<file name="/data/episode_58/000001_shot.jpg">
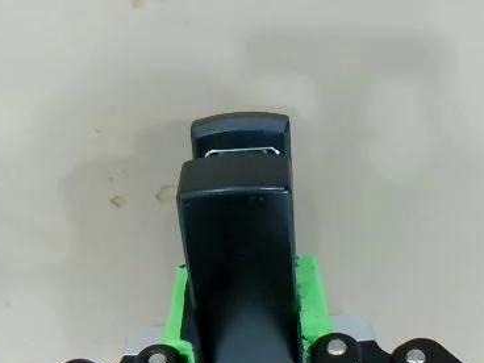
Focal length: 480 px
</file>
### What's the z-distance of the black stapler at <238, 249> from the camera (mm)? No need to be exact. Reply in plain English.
Close to 118 mm.

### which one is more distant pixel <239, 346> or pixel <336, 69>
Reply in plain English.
Pixel <336, 69> is deeper.

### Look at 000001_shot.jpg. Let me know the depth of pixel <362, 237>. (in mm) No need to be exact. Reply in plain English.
Its depth is about 195 mm.

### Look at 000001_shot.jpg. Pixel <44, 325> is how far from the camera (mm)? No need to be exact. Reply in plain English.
Pixel <44, 325> sits about 221 mm away.

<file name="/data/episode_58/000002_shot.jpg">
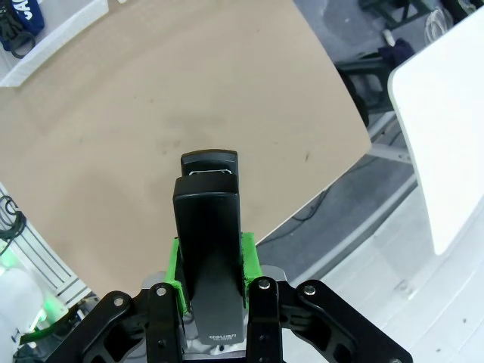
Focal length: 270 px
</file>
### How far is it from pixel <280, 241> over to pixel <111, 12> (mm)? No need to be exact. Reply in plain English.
Estimated: 1410 mm.

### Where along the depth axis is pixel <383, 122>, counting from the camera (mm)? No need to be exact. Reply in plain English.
About 1581 mm from the camera.

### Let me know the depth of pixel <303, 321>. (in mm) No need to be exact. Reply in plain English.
The camera is 97 mm from pixel <303, 321>.

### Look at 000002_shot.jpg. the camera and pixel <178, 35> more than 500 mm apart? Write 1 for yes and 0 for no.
0

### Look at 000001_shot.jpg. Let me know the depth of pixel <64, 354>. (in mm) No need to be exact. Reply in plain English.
That's 225 mm.

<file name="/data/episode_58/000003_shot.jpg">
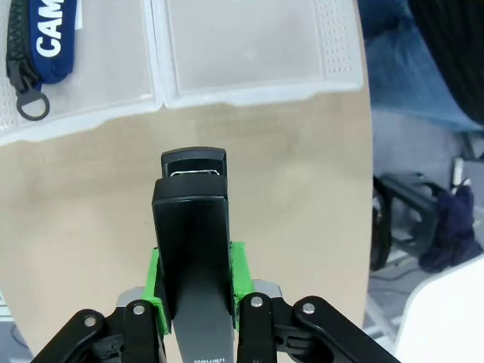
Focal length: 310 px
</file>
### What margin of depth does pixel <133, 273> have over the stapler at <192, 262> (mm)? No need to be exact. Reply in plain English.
Close to 286 mm.

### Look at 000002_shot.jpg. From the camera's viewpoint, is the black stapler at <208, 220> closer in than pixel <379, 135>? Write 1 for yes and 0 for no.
1

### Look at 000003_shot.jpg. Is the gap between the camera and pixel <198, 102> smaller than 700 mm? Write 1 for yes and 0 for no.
1

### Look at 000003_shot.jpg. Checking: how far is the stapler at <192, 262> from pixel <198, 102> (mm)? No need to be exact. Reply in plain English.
Around 212 mm, point to point.

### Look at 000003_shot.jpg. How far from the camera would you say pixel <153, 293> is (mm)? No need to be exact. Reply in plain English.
Maybe 113 mm.

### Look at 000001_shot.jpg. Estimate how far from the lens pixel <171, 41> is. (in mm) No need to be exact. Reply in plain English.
About 179 mm from the camera.

